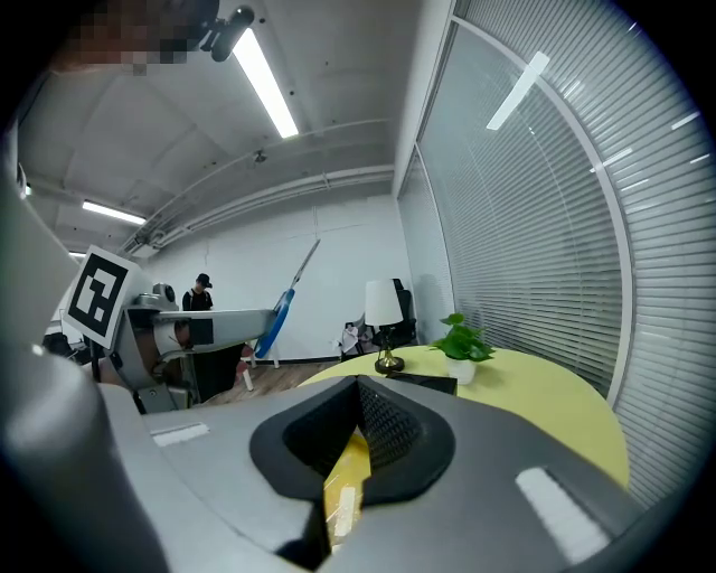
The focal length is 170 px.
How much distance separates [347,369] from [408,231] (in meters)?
1.925

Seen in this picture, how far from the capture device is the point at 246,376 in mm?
1772

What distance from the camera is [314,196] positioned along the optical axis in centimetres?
269.4

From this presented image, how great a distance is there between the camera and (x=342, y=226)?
8.645 feet

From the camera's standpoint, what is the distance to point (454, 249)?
1.103 meters

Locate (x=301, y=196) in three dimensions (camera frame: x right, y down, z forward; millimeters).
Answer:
(-999, -1639, 2709)

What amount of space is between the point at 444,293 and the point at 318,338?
6.599 feet

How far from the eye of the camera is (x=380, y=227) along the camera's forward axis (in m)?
2.580

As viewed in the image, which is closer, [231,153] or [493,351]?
[493,351]

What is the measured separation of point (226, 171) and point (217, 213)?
72.5 centimetres

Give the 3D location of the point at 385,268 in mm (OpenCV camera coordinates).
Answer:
(425, -314, 2557)

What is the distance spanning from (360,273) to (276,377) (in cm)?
199.7

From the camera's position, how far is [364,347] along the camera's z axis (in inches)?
92.68

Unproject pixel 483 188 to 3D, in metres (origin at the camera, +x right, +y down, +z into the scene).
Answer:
(0.644, -0.511, 0.671)

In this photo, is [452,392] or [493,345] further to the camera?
[493,345]

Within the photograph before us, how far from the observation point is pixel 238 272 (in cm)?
272.4

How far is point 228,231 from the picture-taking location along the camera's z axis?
9.099 ft

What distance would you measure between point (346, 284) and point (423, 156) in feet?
6.342

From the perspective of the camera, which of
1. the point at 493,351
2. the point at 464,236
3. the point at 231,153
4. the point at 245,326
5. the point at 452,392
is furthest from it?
the point at 231,153

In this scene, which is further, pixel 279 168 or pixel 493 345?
pixel 279 168

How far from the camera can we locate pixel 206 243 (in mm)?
2800

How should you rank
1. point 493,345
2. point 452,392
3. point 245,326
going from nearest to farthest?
point 245,326, point 452,392, point 493,345

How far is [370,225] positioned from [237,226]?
8.340 feet
